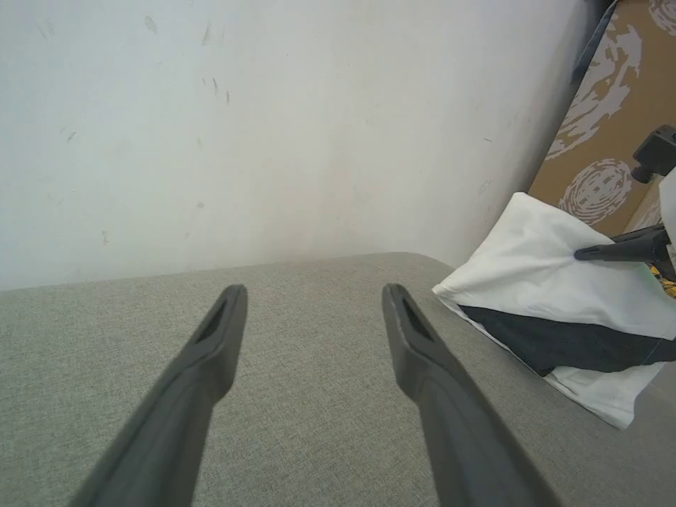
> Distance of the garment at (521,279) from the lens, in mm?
about 390mm
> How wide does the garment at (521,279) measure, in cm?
about 13.1cm
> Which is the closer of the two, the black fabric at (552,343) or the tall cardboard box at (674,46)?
the black fabric
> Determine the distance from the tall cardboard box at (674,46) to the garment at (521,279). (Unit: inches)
about 29.7in
